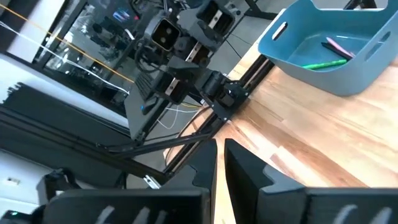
- The green pen at pixel (331, 63): less than 0.27 m from camera?
[A] Yes
[B] No
- B
- Looking at this photo, is pixel (376, 58) farther from the camera than the pink pen at pixel (336, 45)?
[A] No
[B] Yes
- A
- Please estimate how far pixel (376, 58) lies from the green pen at pixel (331, 63).
[A] 0.132 m
[B] 0.220 m
[C] 0.079 m
- A
- In this picture, how far from the camera is pixel (369, 146)?
[A] 0.872 m
[B] 1.338 m
[C] 0.371 m
[D] 0.569 m
- C
- I'd like to know the distance between pixel (116, 66) and the pink pen at pixel (336, 45).
[A] 3.512 m
[B] 2.302 m
[C] 8.177 m
[D] 5.359 m
- A
- Given pixel (334, 14) and pixel (116, 66), return the one closer to the camera.
[A] pixel (334, 14)
[B] pixel (116, 66)
- A
- Tell me the distance from the viewpoint to pixel (384, 11).
[A] 0.404 m
[B] 0.193 m
- A
